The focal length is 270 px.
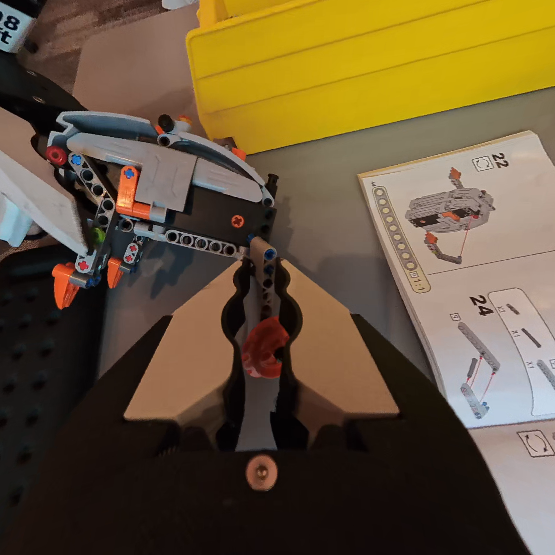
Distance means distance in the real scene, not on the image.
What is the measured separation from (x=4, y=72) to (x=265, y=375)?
0.778ft

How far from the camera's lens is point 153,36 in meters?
0.34

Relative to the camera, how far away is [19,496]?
0.15 metres

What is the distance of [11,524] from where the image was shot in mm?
145

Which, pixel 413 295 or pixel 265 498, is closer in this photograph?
pixel 265 498

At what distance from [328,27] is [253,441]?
0.24 meters

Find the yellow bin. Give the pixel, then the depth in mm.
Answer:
(380, 61), 181 mm

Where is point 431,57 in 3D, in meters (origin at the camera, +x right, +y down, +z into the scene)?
(0.099, -0.142, 0.183)

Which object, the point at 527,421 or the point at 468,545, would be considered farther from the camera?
the point at 527,421

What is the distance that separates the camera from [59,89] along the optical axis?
19.1 centimetres

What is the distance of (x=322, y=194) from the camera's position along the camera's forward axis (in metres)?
0.22

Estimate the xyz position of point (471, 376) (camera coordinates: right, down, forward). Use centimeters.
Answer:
(10.1, 5.2, 14.4)

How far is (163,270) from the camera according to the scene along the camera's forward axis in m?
0.22

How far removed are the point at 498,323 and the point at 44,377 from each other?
284 mm

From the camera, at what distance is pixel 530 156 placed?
20.3 cm

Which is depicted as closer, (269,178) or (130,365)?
(130,365)

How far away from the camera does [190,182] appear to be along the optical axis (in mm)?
141

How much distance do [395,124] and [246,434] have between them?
0.866ft
